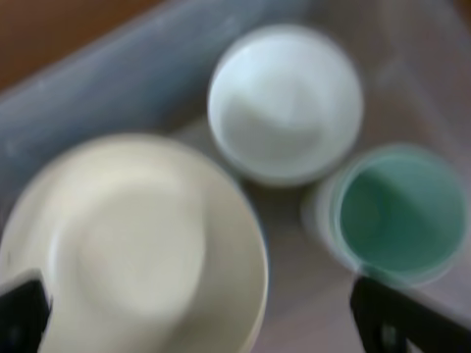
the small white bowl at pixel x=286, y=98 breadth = 0.122 metres
